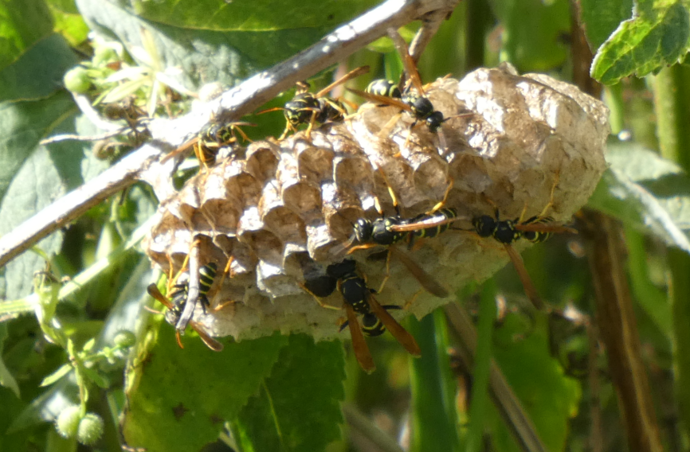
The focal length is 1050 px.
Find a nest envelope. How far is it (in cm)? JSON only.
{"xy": [360, 170], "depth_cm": 14.2}
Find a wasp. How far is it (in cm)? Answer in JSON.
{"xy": [516, 233], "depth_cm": 14.8}
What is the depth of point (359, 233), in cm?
14.2
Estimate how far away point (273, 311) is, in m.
0.157
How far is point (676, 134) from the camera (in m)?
0.213
